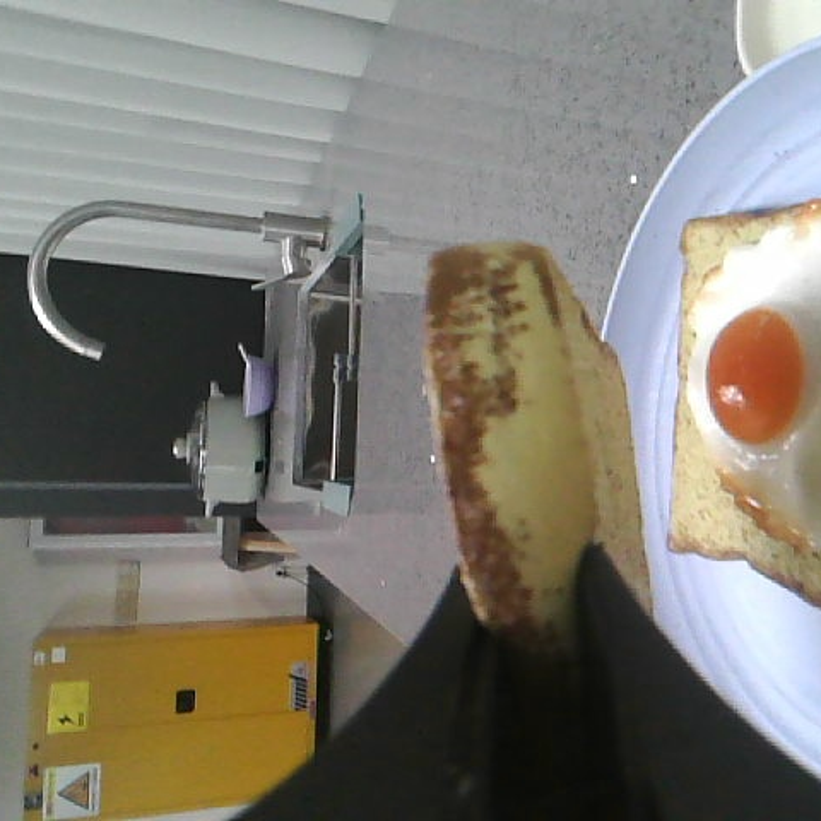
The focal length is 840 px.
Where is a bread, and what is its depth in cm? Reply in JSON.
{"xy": [522, 377], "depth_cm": 10.3}
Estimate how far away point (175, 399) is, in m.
2.003
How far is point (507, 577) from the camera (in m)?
0.098
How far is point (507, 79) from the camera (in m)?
0.525
